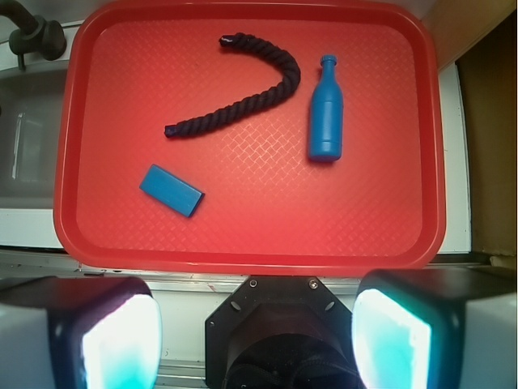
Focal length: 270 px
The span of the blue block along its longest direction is 6.4cm.
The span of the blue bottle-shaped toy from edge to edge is 3.2cm.
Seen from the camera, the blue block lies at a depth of 28.3cm.
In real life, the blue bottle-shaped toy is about 11.5cm long.
